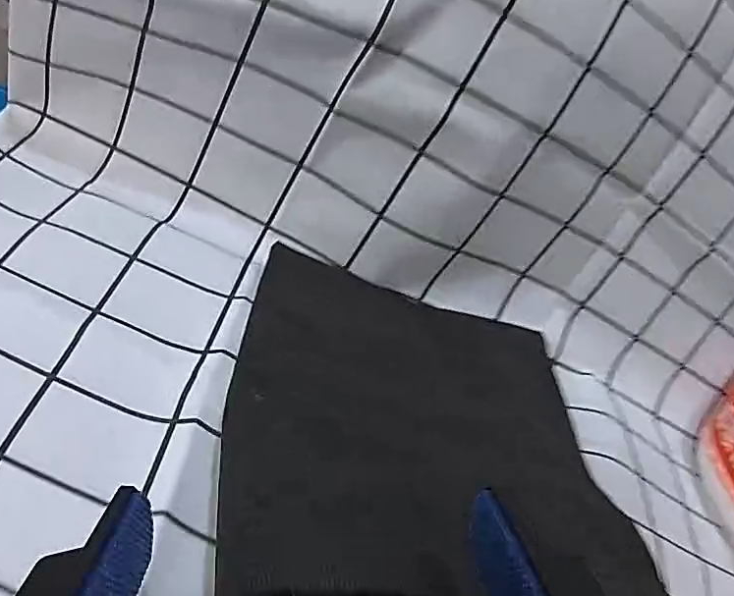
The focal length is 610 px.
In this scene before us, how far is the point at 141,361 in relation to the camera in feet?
0.69

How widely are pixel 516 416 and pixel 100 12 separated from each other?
260 millimetres

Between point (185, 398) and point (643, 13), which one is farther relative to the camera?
point (643, 13)

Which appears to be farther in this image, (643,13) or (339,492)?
(643,13)

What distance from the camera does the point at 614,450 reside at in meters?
0.31

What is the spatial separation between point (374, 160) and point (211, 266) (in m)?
0.09

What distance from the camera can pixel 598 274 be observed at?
0.34 metres

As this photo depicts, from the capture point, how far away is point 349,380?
221 millimetres

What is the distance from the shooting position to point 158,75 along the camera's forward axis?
0.870 ft

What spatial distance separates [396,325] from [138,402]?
128 mm

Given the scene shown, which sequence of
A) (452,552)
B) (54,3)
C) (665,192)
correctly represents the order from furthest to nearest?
(665,192), (54,3), (452,552)

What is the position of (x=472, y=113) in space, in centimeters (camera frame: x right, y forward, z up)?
(4.9, 26.6, 8.4)

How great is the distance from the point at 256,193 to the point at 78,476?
18.1 centimetres

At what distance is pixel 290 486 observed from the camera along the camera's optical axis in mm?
157

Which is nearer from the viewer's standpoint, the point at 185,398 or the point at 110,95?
the point at 185,398

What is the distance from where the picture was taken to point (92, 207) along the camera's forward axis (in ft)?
0.89

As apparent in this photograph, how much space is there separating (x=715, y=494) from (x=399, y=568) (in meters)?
0.27

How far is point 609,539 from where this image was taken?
7.99 inches

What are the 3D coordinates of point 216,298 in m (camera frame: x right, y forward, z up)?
(-0.065, 0.258, 0.000)

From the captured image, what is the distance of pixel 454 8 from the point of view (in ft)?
0.78

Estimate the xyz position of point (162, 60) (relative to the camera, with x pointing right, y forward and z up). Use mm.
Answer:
(-93, 258, 113)

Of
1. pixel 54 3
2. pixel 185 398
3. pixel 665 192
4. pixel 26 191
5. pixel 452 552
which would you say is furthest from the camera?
pixel 665 192

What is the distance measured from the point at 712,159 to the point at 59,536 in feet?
1.13
